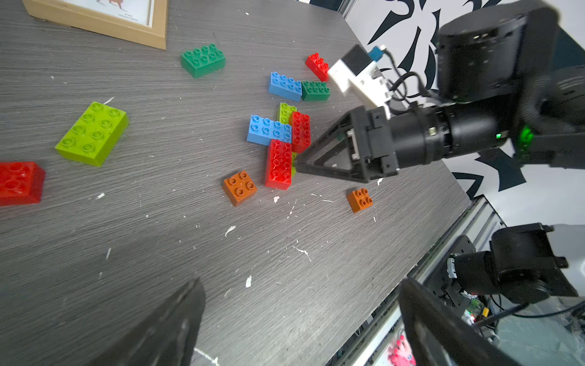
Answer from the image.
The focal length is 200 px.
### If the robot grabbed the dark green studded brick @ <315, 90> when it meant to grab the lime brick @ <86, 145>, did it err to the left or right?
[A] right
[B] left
[A]

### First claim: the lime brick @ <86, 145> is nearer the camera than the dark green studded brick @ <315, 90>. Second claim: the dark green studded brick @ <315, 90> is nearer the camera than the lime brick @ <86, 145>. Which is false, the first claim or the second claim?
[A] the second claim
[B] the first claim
[A]

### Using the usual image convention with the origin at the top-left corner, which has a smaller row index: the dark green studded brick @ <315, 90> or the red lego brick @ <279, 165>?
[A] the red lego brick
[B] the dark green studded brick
[B]

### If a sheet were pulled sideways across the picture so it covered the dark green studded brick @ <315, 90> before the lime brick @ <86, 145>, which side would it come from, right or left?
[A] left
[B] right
[B]

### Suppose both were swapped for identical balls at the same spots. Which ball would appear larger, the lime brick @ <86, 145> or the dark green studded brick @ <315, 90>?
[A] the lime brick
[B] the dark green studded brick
[A]

